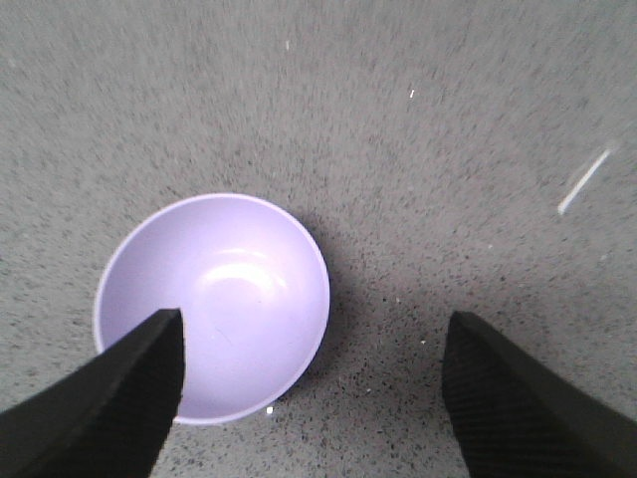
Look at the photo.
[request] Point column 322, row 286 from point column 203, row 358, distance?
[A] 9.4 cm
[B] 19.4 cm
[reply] A
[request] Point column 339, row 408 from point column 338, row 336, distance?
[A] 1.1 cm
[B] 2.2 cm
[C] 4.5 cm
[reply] C
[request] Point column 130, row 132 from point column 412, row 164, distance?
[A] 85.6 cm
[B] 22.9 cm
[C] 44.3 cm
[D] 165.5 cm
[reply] B
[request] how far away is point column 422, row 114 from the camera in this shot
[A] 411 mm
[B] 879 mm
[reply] A
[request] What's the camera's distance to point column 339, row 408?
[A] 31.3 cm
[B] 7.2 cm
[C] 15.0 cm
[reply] A
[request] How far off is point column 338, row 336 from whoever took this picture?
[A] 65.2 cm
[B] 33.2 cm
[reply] B
